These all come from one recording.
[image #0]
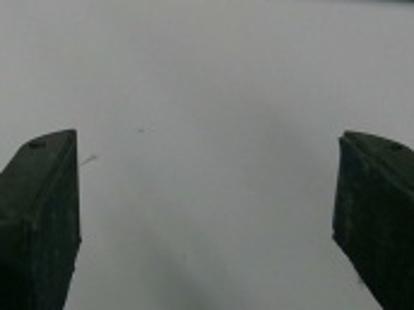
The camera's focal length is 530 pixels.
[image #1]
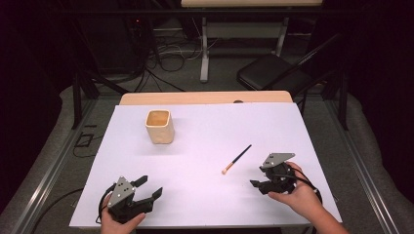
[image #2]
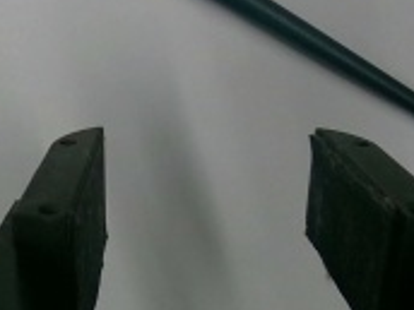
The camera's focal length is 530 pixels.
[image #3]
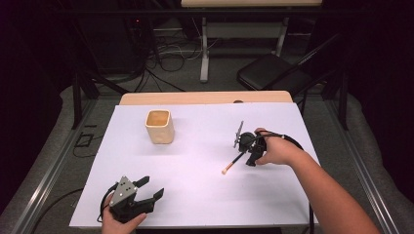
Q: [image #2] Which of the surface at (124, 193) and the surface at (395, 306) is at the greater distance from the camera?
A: The surface at (124, 193).
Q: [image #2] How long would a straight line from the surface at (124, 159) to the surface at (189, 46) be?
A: Approximately 0.034 metres.
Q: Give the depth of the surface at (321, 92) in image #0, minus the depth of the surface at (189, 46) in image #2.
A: 0.043 metres.
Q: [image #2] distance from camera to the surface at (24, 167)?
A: Approximately 0.134 metres.
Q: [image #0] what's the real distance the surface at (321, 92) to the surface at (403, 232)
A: Approximately 0.103 metres.
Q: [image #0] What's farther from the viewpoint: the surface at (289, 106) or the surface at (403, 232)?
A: The surface at (289, 106).
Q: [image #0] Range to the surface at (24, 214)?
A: Approximately 0.070 metres.
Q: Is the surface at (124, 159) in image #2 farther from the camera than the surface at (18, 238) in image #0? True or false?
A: True.
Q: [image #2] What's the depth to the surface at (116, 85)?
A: Approximately 0.135 metres.
